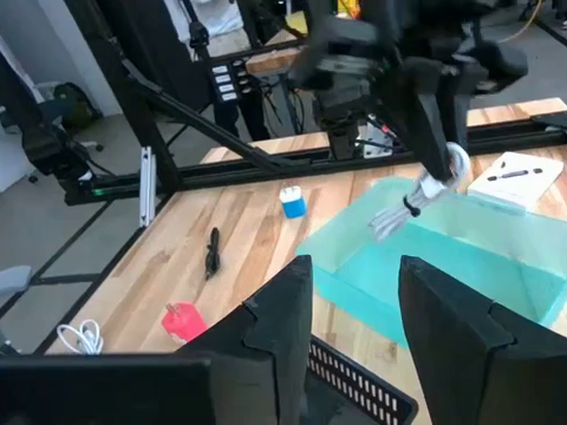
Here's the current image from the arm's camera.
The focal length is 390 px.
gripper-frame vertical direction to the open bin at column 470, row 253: Down.
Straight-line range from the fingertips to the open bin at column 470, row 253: 40 cm.
